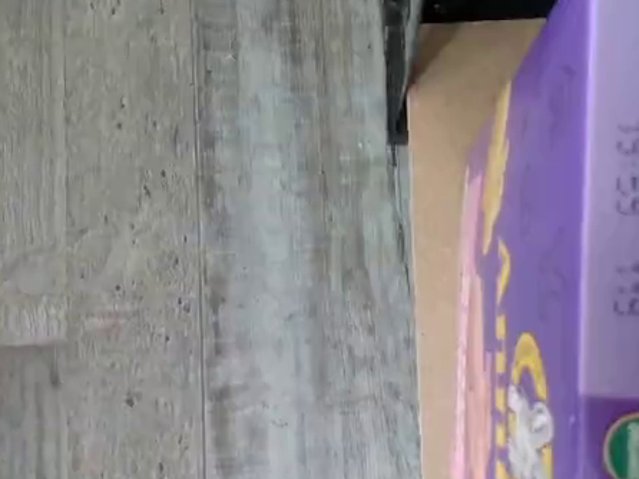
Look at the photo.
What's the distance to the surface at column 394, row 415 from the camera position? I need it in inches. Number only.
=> 14.8
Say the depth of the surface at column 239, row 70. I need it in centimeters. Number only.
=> 38.8
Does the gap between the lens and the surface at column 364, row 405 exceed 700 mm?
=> no
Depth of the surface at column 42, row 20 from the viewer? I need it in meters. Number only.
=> 0.392
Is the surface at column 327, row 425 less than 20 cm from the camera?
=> no
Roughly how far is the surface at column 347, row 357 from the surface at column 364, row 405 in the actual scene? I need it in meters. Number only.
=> 0.022
